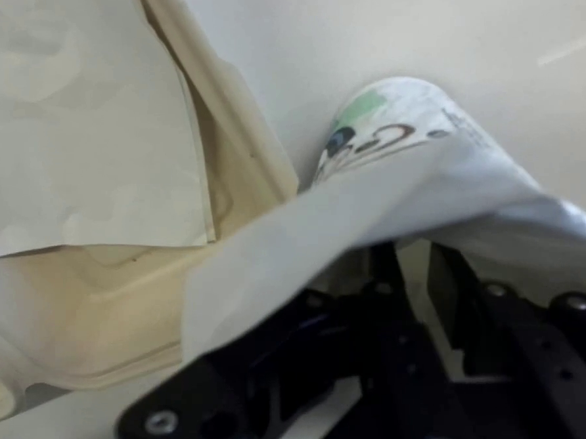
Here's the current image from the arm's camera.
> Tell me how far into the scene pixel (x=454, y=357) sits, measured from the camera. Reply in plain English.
The depth of pixel (x=454, y=357) is 13.5 cm.
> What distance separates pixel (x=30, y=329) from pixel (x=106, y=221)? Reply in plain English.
distance from pixel (x=30, y=329) to pixel (x=106, y=221) is roughly 6.0 cm
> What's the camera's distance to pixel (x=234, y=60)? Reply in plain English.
In camera coordinates, pixel (x=234, y=60) has a depth of 19.8 cm.
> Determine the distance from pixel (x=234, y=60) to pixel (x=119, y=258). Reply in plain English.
The real-world distance between pixel (x=234, y=60) and pixel (x=119, y=258) is approximately 11.6 cm.
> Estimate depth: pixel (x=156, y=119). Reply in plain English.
Pixel (x=156, y=119) lies at roughly 20.8 cm from the camera.
